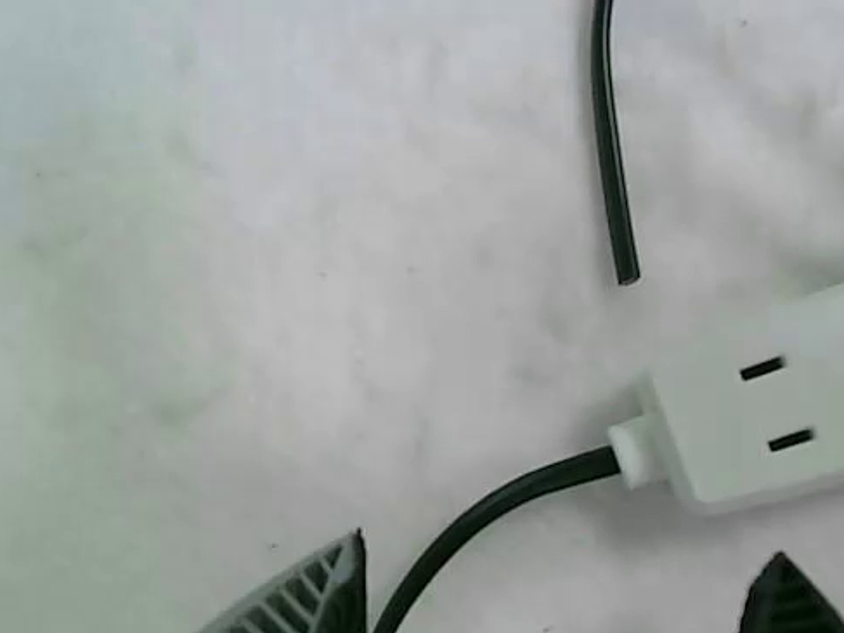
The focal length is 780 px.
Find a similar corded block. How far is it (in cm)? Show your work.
Pixel: (806, 396)
Edge pixels: (769, 305), (822, 486)
Size in pixels = sqrt((822 - 769)^2 + (486 - 305)^2) = 189 px
Actual size: about 2.9 cm
Depth = focal length * actual size / size in pixels = 780 * 2.9 / 189 = 12.0 cm
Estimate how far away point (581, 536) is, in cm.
14.2
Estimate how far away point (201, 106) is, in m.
0.162
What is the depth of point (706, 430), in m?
0.121
